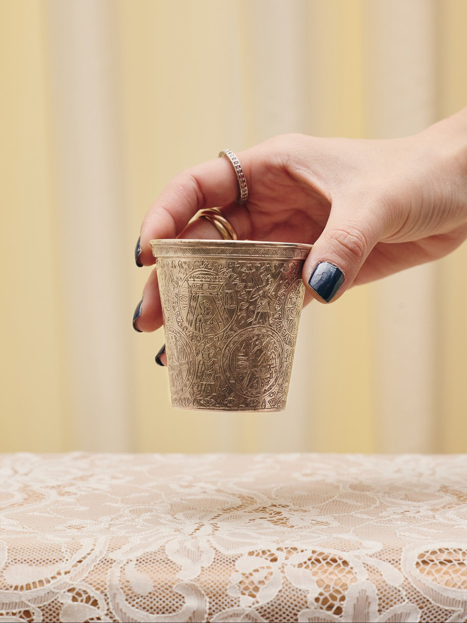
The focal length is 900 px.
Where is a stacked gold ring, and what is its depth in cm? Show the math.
Location: (218, 222)
Edge pixels: (204, 209), (237, 239)
Size in the image = √((237 − 204)² + (239 − 209)²) = 45 px
Physical size ≈ 2.2 cm
Depth = focal length × physical size / size in the image = 900 × 2.2 / 45 = 44.0 cm
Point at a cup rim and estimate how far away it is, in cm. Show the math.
Location: (223, 245)
Edge pixels: (151, 245), (311, 246)
Size in the image = √((311 − 151)² + (246 − 245)²) = 160 px
Physical size ≈ 5.8 cm
Depth = focal length × physical size / size in the image = 900 × 5.8 / 160 = 32.6 cm
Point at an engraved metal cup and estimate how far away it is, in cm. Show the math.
Location: (230, 320)
Edge pixels: (228, 240), (232, 410)
Size in the image = √((232 − 228)² + (410 − 240)²) = 170 px
Physical size ≈ 6.3 cm
Depth = focal length × physical size / size in the image = 900 × 6.3 / 170 = 33.4 cm
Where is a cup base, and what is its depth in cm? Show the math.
Location: (224, 409)
Edge pixels: (172, 407), (283, 410)
Size in the image = √((283 − 172)² + (410 − 407)²) = 111 px
Physical size ≈ 4.2 cm
Depth = focal length × physical size / size in the image = 900 × 4.2 / 111 = 34.1 cm
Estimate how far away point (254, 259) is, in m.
0.33
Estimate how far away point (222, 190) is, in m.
0.42
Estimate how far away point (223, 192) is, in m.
0.42
